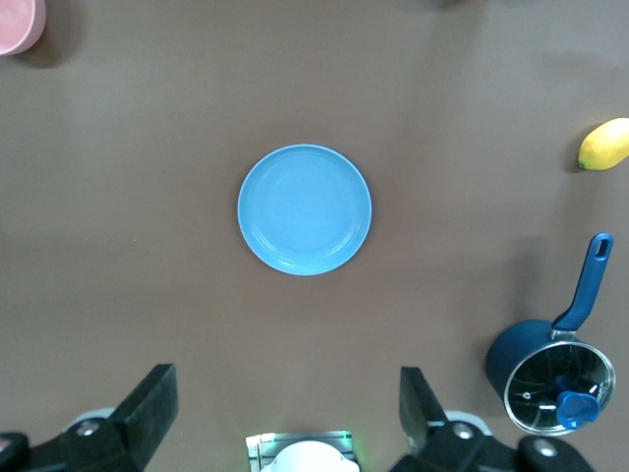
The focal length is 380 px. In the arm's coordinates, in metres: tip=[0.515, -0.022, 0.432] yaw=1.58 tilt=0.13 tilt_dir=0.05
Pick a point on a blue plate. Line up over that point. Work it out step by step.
Blue plate: pixel (305, 210)
Where the gripper would land: (305, 207)
Gap right in the image ≈ 0.000 m
Gap up in the image ≈ -0.004 m
Image right, in the arm's axes = (cos(yaw), sin(yaw)) = (cos(1.58), sin(1.58)) = (-0.009, 1.000)
Image up, in the arm's axes = (-sin(yaw), cos(yaw)) = (-1.000, -0.009)
Move = gap right × image right + gap up × image up = 0.000 × (-0.009, 1.000) + (-0.004) × (-1.000, -0.009) = (0.004, 0.000) m
New position = tip + move = (0.515, -0.022) + (0.004, 0.000) = (0.519, -0.022) m
Length of the move = √(0.004² + 0.000²) = 0.004 m
Lined up before the move (within 0.02 m)? 0.004 < 0.02, so yes
